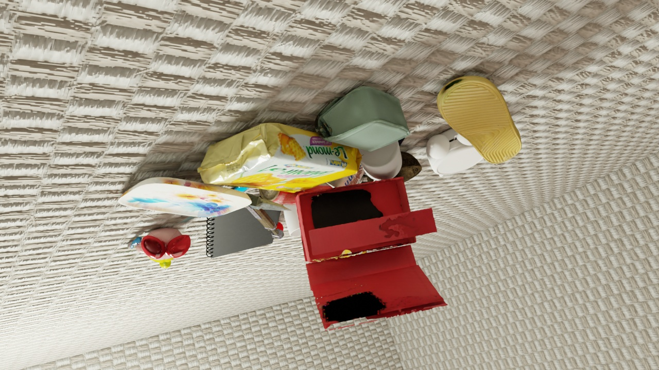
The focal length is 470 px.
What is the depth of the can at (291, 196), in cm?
94.9
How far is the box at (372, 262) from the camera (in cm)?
85.0
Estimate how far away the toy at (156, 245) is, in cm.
101.4
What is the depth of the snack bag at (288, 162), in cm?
76.4
